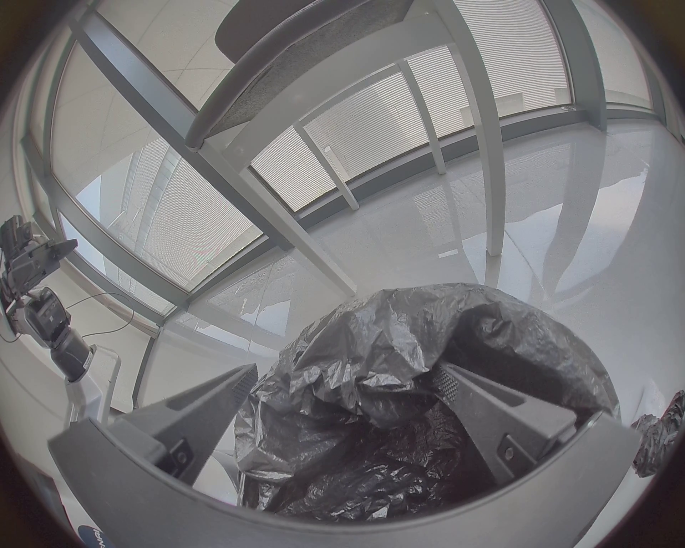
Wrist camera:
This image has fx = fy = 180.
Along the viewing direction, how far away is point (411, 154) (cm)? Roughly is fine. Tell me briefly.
Point (411, 154) is at a depth of 55 cm.
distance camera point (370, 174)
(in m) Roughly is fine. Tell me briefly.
In camera coordinates, point (370, 174) has a depth of 0.61 m.
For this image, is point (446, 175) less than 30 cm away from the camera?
no
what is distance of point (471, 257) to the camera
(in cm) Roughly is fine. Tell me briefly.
The range from the camera to point (471, 257) is 32 cm.
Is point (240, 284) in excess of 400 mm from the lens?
yes
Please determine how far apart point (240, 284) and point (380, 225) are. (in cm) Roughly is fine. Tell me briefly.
The real-world distance between point (240, 284) and point (380, 225) is approximately 74 cm.
